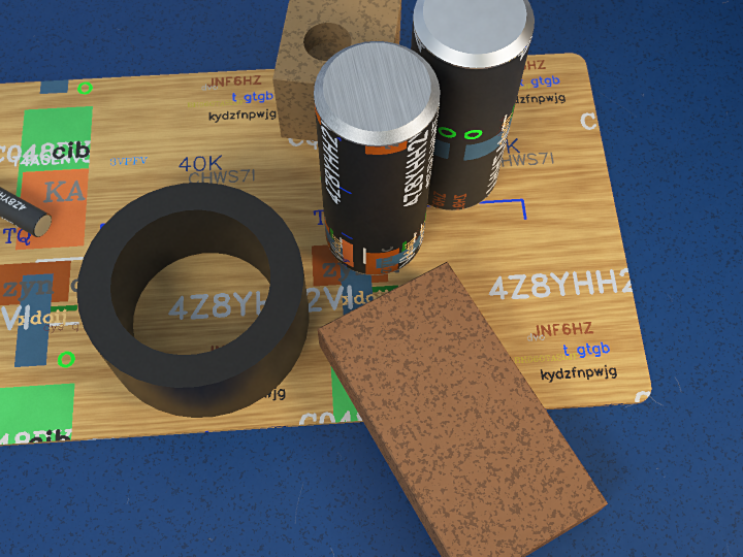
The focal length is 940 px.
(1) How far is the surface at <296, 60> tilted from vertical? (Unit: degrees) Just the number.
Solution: 90
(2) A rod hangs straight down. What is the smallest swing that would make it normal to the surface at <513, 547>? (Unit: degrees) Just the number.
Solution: 0
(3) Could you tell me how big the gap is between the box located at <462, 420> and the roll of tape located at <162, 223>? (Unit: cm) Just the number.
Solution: 0.8
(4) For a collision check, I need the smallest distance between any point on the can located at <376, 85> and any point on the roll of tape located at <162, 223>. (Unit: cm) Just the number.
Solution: 2.1
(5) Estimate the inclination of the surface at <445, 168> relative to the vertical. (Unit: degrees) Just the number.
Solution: 0
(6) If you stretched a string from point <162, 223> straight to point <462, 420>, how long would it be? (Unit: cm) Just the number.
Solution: 17.6
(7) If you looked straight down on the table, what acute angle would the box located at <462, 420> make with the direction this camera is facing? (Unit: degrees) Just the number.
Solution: 30
